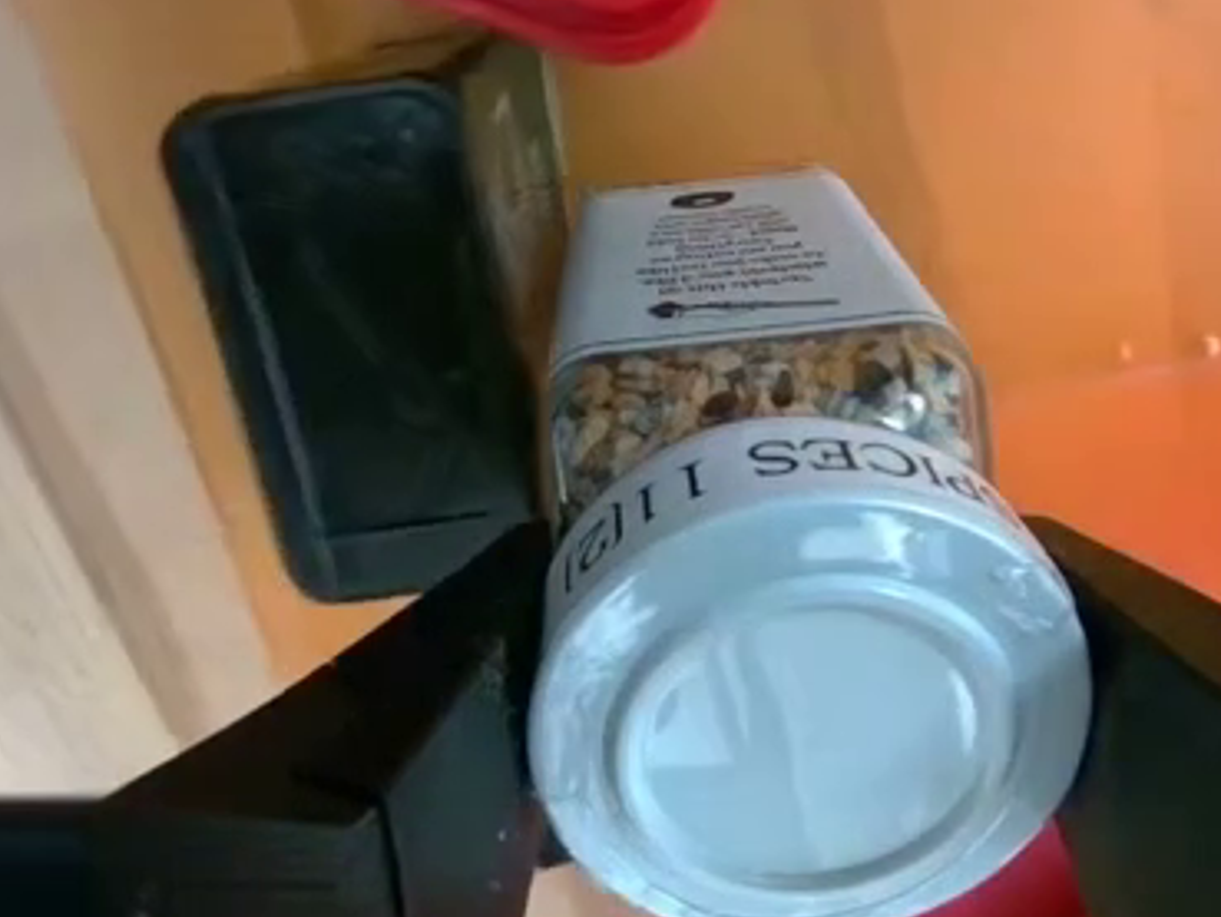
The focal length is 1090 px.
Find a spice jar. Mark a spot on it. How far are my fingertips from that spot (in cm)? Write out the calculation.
Where the fingertips would meet: at (809, 580), depth ~ 10.9 cm
Spice jar: at (809, 723), depth ~ 8.6 cm
Forward = object depth - fingertip depth = 8.6 - 10.9 = -2.3 cm
Right of the fingertips ~ -0.2 cm
Down from the fingertips ~ 0.7 cm
Total distance = sqrt(forward**2 + right**2 + down**2) = sqrt((-2.3)**2 + (-0.2)**2 + 0.7**2) = 2.4 cm
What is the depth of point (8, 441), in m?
0.21
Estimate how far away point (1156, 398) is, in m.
0.21
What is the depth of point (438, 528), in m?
0.12
